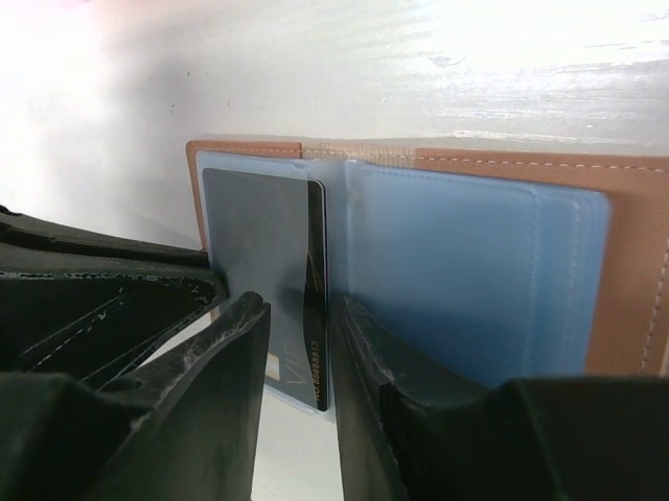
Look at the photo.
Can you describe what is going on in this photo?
A tan holder with pale stitching and bluish inner sleeves lies open on a whitish surface, with a dark card on its left side. Black gripper fingers reach in from the left and bottom of the view, close to the card.
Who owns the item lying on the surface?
Can't tell from the photo.
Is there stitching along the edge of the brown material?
Yes, a line of light stitching runs along its edge.
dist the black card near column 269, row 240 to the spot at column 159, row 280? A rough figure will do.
It comes to 0.04 metres.
